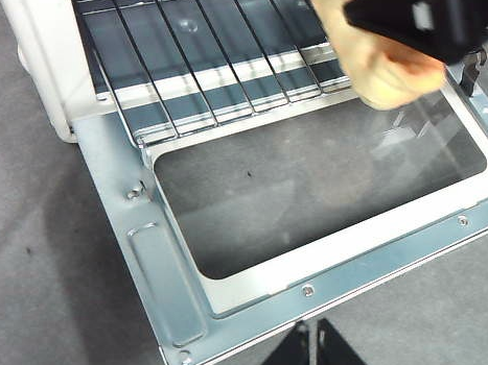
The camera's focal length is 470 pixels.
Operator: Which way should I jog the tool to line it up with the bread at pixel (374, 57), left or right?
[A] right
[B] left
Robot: A
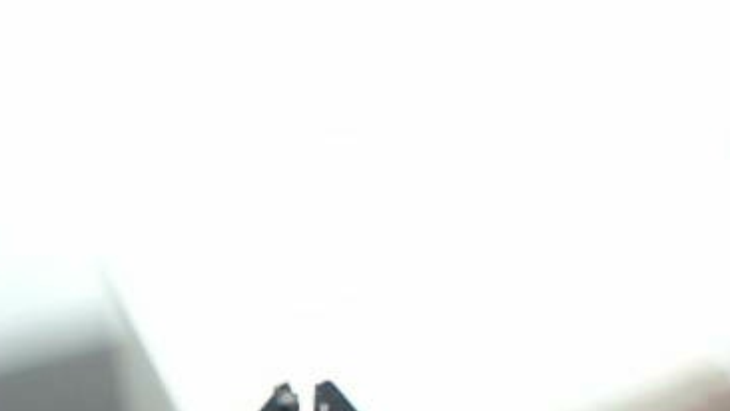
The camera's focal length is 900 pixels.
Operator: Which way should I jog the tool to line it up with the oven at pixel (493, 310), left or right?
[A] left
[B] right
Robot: B
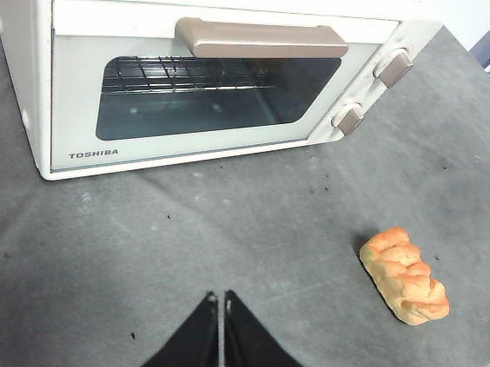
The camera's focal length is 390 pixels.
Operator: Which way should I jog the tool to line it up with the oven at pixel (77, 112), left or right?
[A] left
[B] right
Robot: A
